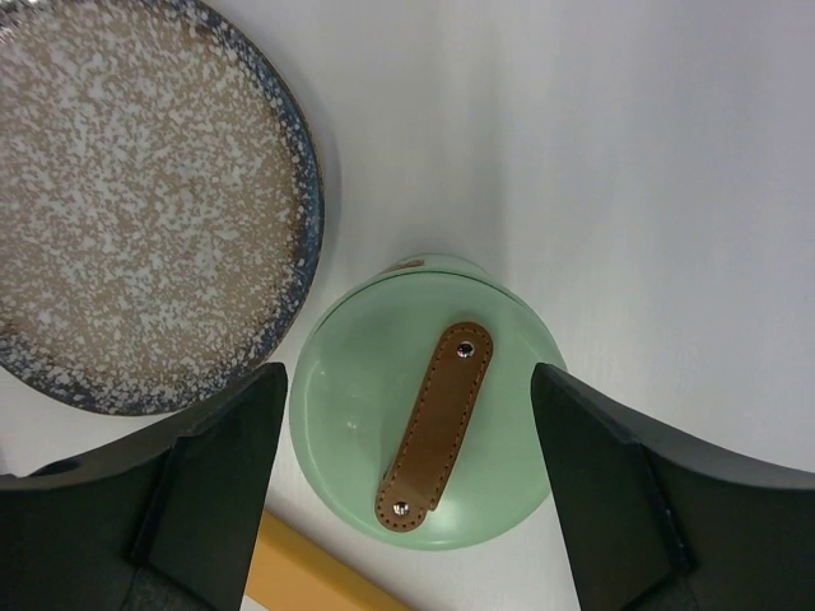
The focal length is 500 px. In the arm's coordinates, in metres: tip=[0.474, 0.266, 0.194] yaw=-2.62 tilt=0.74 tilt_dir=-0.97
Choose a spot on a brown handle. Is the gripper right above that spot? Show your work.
Brown handle: at (433, 427)
Going straight down, the gripper lands at: (412, 358)
Gap right in the picture ≈ 0.008 m
Gap up in the picture ≈ -0.021 m
Picture right, in the arm's axes = (cos(yaw), sin(yaw)) = (cos(-2.62), sin(-2.62)) = (-0.867, -0.498)
Picture up, in the arm's axes = (-sin(yaw), cos(yaw)) = (0.498, -0.867)
Move = gap right * picture right + gap up * picture up = 0.008 * (-0.867, -0.498) + (-0.021) * (0.498, -0.867) = (-0.017, 0.014) m
New position = tip + move = (0.474, 0.266) + (-0.017, 0.014) = (0.457, 0.280) m
Length of the move = sqrt((-0.017)^2 + 0.014^2) = 0.022 m
Lined up (within 0.02 m)? 0.022 >= 0.02, so no
